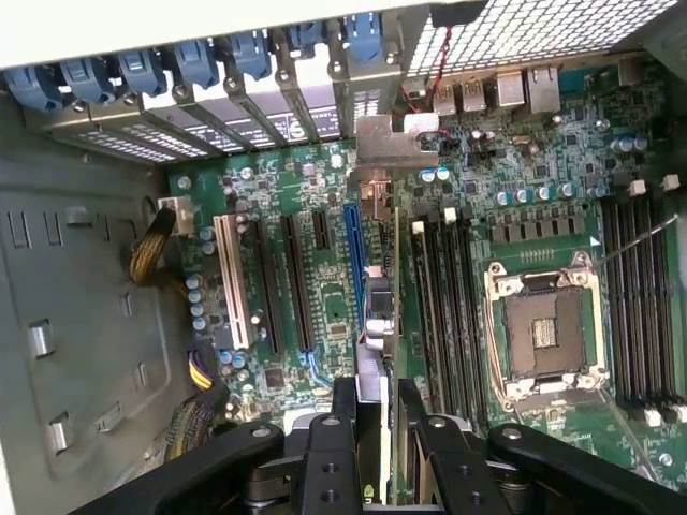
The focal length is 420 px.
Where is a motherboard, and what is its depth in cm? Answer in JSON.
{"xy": [540, 324], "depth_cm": 27.6}
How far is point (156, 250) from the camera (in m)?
0.212
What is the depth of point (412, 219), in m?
0.273
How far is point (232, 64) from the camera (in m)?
0.158
